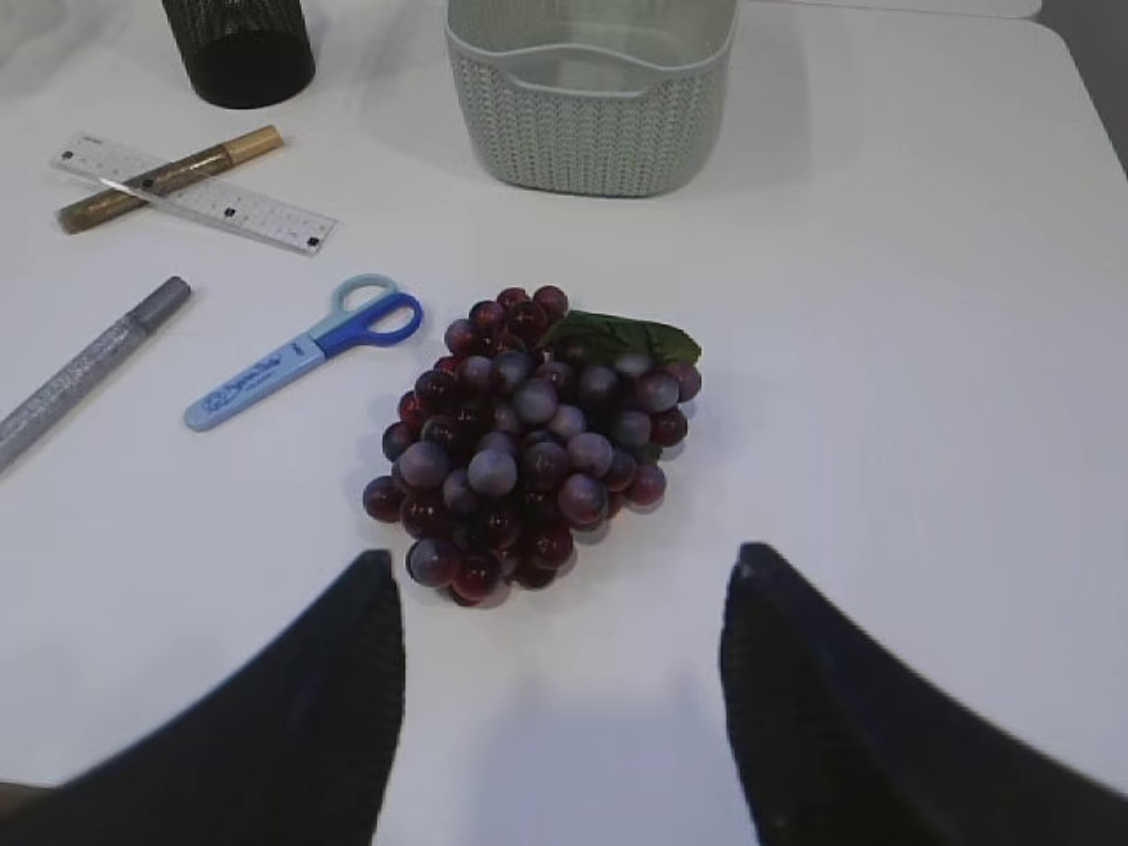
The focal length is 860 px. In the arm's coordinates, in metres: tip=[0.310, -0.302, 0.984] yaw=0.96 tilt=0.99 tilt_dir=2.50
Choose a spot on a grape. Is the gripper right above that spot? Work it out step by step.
Grape: at (529, 441)
Going straight down, the gripper lands at: (527, 796)
Error right in the image ~ 0.001 m
Error up in the image ~ 0.121 m
Image right, in the arm's axes = (cos(yaw), sin(yaw)) = (cos(0.96), sin(0.96)) = (0.574, 0.819)
Image up, in the arm's axes = (-sin(yaw), cos(yaw)) = (-0.819, 0.574)
Move = error right * image right + error up * image up = 0.001 * (0.574, 0.819) + 0.121 * (-0.819, 0.574) = (-0.099, 0.070) m
Target = tip + move = (0.310, -0.302) + (-0.099, 0.070) = (0.211, -0.232) m
Distance to move = sqrt((-0.099)**2 + 0.070**2) = 0.121 m
Lined up (within 0.02 m)? 0.121 >= 0.02, so no
